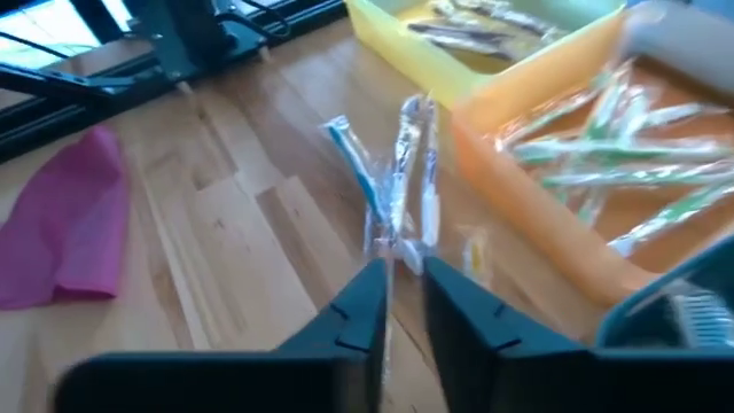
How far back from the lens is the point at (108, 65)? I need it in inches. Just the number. 19.5
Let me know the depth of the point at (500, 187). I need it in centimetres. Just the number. 27.9
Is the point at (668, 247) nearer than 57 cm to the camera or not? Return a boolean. True
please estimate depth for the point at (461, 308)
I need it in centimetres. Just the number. 7.2
